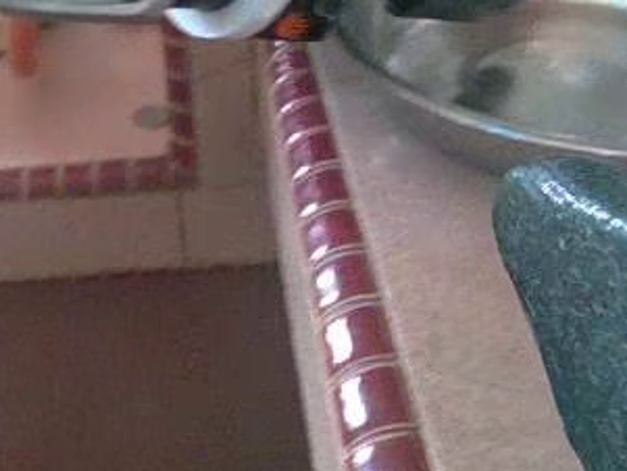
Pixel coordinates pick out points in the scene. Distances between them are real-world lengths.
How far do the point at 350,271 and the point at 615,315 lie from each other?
5.77 inches

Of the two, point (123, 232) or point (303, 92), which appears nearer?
point (303, 92)

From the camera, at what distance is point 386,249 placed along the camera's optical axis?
235mm

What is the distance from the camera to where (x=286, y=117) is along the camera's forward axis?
10.98 inches

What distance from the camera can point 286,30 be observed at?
0.262 metres

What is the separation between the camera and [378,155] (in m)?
0.265

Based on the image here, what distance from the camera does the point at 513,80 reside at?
304 mm

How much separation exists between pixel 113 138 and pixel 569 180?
0.387m

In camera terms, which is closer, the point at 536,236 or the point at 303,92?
the point at 536,236

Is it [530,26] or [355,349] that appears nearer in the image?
[355,349]

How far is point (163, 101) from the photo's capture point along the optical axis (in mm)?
477

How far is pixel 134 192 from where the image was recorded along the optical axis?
432mm

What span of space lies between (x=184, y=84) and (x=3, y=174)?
113mm

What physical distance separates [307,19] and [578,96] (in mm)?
97

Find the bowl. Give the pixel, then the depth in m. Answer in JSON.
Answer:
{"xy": [615, 48], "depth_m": 0.315}

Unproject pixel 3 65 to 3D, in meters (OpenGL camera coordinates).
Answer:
(-0.199, 0.108, -0.512)

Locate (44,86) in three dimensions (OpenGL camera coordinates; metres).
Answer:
(-0.163, 0.090, -0.491)

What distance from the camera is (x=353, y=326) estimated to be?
21.4 cm
